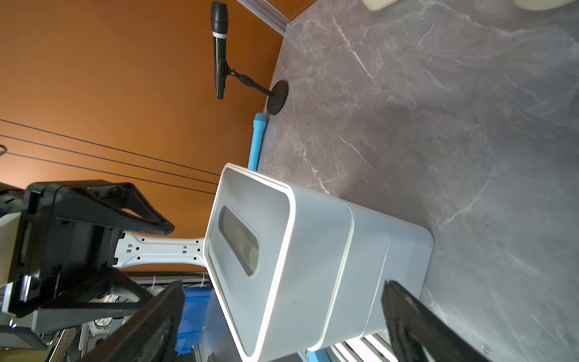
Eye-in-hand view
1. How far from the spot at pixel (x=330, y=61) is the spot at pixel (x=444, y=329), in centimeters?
57.1 cm
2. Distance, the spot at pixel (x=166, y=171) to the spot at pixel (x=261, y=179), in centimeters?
66.2 cm
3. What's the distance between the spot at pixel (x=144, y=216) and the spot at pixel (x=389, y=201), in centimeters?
33.0 cm
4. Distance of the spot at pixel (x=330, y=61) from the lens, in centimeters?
52.9 cm
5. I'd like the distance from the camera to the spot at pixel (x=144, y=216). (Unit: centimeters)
19.3 cm
